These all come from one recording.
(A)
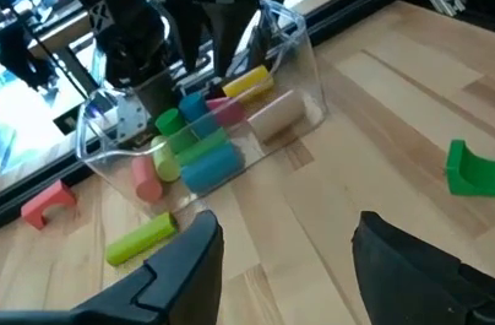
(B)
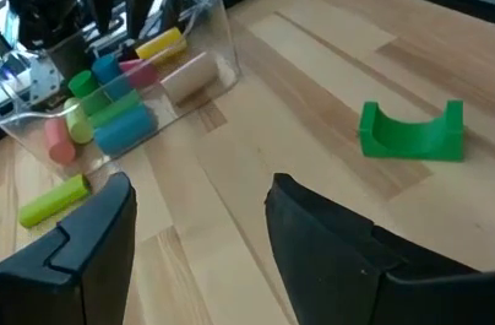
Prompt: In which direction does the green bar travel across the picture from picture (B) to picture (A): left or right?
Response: right

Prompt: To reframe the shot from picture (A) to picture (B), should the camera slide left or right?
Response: right

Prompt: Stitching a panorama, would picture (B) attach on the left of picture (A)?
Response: no

